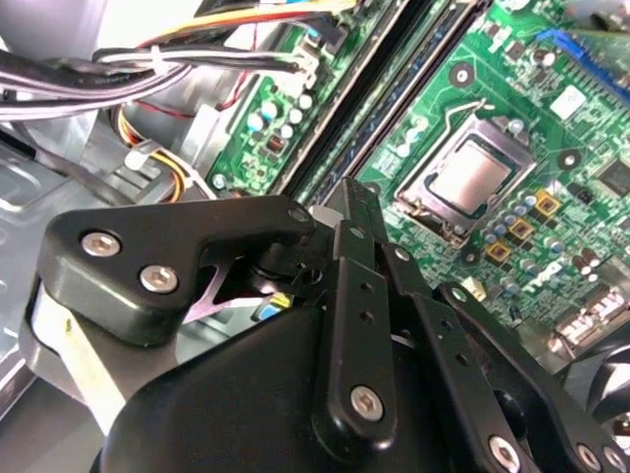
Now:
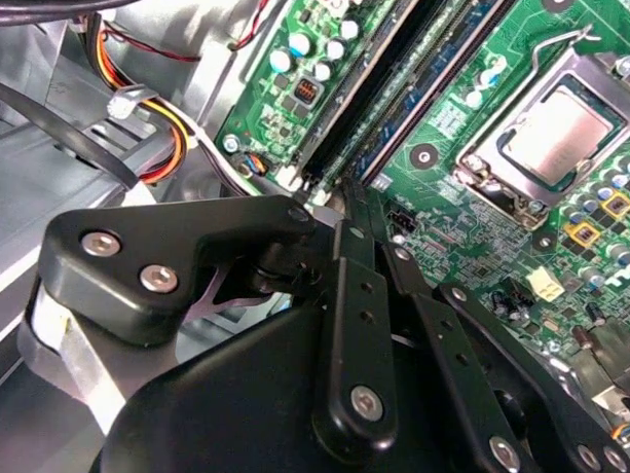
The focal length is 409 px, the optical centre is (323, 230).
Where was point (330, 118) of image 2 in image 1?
[293, 165]
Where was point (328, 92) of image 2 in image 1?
[293, 143]
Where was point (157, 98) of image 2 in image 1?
[161, 150]
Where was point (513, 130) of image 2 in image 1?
[435, 172]
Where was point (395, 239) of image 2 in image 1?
hidden
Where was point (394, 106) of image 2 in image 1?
[342, 156]
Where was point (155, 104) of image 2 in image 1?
[160, 155]
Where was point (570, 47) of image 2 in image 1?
[473, 113]
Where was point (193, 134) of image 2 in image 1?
[189, 176]
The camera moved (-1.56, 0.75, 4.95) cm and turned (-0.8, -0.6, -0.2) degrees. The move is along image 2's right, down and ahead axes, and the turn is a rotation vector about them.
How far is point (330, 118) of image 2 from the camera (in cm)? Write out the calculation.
In image 1: (293, 165)
Lens distortion: small
With the camera's turn undone = (293, 165) rotated by (0.8, 0.6, 0.2) degrees = (297, 159)
Parallax in y = 159 - 118 = 41 px
Pixels from centre = 159 - 230 = -71 px
Depth = (focal length × move down - pixels from centre × move ahead) / parallax = (409 × 0.75 - (-71) × 4.95) / 41 = (306.75 - (-351.45)) / 41 = 658.2 / 41 = 16.1 cm
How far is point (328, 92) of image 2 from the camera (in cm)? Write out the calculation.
In image 1: (293, 143)
Lens distortion: small
With the camera's turn undone = (293, 143) rotated by (0.8, 0.6, 0.2) degrees = (298, 137)
Parallax in y = 137 - 92 = 45 px
Pixels from centre = 137 - 230 = -93 px
Depth = (focal length × move down - pixels from centre × move ahead) / parallax = (409 × 0.75 - (-93) × 4.95) / 45 = (306.75 - (-460.35)) / 45 = 767.1 / 45 = 17.0 cm
